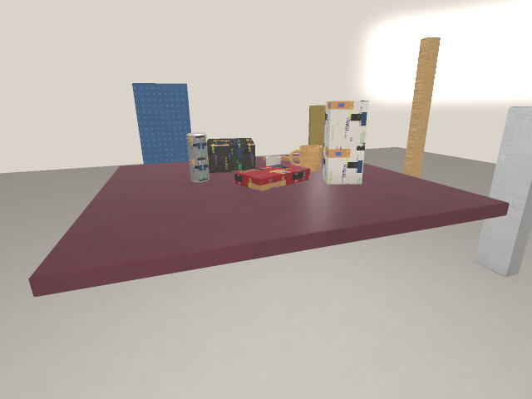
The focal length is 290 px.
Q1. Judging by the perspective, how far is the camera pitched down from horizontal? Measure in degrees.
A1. 18 degrees

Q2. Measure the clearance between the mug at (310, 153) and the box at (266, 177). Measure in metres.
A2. 0.033 m

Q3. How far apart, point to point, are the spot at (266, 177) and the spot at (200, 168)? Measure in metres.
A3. 0.200 m

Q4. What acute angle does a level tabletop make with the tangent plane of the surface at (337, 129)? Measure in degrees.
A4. 90 degrees

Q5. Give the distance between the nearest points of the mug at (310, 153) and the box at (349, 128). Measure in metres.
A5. 0.075 m

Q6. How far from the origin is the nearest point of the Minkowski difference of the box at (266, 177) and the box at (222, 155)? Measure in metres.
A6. 0.085 m

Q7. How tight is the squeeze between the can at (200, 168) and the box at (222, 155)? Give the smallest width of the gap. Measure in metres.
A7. 0.073 m

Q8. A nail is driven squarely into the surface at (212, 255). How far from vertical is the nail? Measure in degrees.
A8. 90 degrees

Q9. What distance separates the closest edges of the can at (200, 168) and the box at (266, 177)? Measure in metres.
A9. 0.085 m

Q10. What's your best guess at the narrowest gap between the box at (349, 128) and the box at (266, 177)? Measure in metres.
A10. 0.039 m

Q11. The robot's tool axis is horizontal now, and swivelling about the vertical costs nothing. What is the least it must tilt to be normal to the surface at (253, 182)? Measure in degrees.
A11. 1 degree

